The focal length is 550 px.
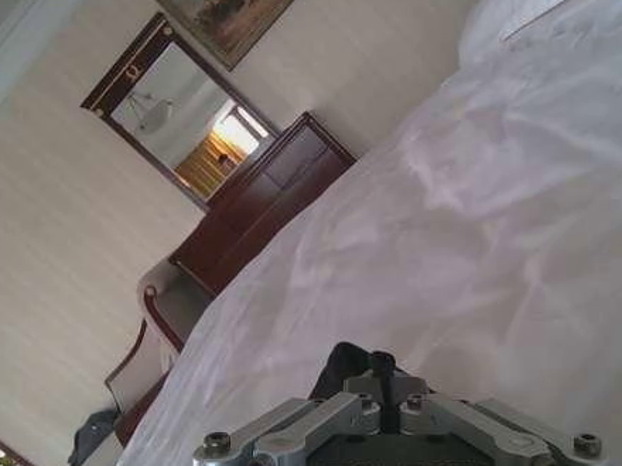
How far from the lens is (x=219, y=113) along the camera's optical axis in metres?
3.492

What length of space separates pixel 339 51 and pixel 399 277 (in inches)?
122.06

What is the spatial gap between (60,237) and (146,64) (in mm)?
1269

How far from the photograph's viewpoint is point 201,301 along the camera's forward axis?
341.0 cm

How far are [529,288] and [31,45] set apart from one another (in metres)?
3.797

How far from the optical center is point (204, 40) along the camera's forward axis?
3.420 metres

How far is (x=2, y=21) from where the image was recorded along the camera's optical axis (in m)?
3.330

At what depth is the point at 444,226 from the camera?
0.518 metres

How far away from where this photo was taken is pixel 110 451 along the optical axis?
10.709ft

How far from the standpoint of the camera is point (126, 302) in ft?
12.512

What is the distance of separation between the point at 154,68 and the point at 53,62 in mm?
623

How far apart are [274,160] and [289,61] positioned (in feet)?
2.341

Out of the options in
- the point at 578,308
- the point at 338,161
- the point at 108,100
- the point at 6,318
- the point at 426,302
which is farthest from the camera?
the point at 6,318

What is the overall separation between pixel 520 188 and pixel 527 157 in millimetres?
41

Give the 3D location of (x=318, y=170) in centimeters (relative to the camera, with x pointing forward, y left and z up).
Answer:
(309.7, -4.8, 34.6)

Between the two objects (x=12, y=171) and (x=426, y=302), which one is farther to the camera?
(x=12, y=171)

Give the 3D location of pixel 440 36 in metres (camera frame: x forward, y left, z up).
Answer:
(3.331, -0.781, 1.186)

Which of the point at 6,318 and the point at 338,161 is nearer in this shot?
the point at 338,161

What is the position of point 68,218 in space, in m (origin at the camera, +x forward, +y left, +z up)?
(3.716, 1.561, 0.092)

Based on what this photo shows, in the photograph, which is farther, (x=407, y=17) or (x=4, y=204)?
(x=4, y=204)

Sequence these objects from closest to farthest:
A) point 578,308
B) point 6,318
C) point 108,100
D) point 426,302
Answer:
1. point 578,308
2. point 426,302
3. point 108,100
4. point 6,318

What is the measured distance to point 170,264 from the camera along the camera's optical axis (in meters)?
3.238

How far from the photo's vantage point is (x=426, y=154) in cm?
75.1
